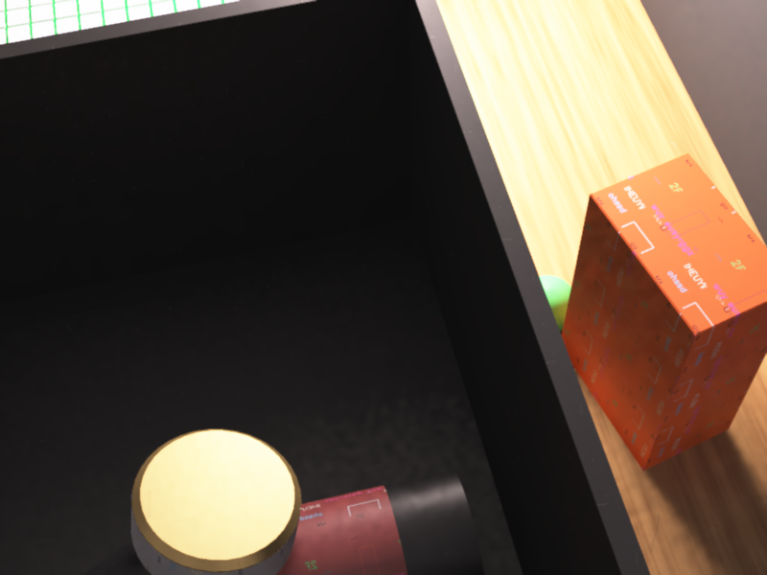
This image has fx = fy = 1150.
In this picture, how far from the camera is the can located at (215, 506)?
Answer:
About 57.5 cm
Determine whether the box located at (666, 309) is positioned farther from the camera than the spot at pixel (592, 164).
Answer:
No
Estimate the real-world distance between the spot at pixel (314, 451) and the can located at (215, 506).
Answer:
About 14.9 cm
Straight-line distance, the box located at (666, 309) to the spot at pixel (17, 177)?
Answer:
About 38.3 cm
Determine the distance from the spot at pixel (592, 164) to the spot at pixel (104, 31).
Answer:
About 37.7 cm
